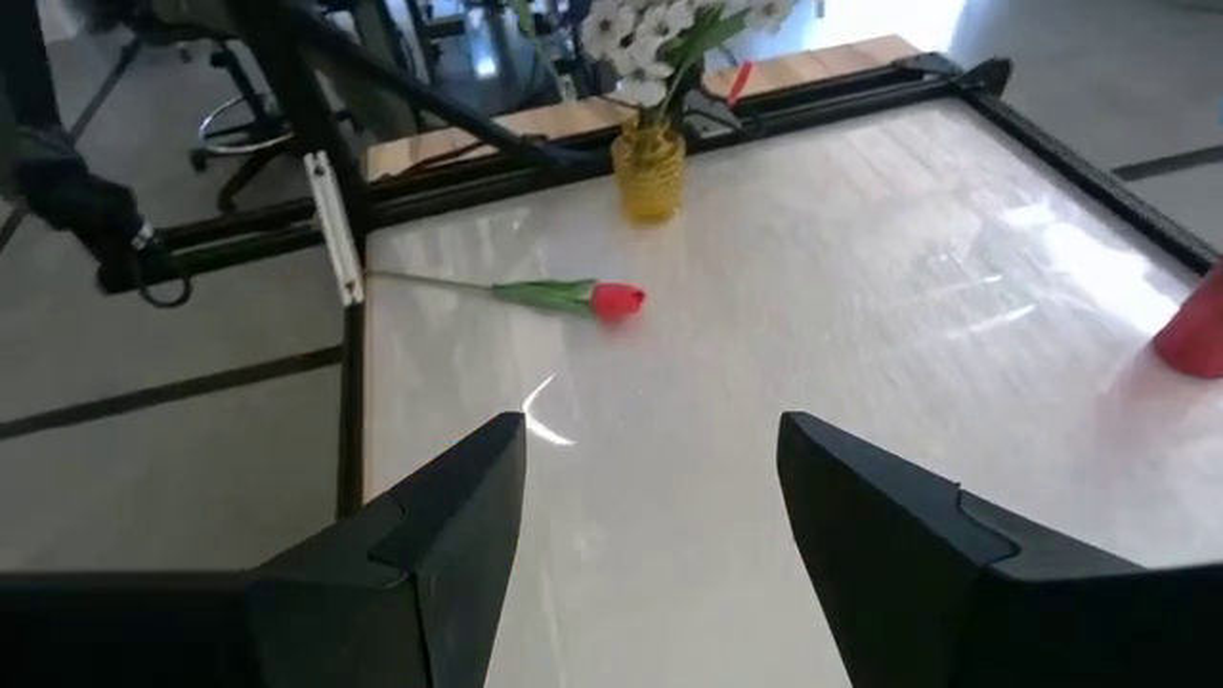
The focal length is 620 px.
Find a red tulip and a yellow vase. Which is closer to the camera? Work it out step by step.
Red tulip: pixel (618, 299), depth ≈ 55.0 cm
Yellow vase: pixel (646, 146), depth ≈ 60.8 cm
Comparison: 55.0 < 60.8
Closer: red tulip
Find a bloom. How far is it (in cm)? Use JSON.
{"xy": [608, 37], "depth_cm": 48.5}
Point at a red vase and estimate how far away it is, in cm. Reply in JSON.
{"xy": [1187, 343], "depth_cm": 45.5}
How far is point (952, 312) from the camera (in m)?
0.53
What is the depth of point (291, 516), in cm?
134.9
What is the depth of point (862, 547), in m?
0.08
